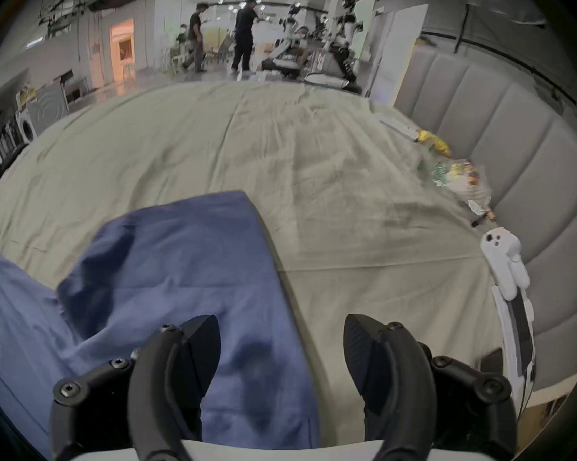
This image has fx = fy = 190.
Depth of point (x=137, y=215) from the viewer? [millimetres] Approx. 156 mm.
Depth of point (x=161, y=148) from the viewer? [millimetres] Approx. 235 mm.
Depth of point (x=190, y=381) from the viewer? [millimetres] Approx. 59 mm.
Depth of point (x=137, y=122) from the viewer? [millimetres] Approx. 291 mm.
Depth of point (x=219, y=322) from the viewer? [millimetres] Approx. 120 mm.
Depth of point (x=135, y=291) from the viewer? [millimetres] Approx. 118 mm.
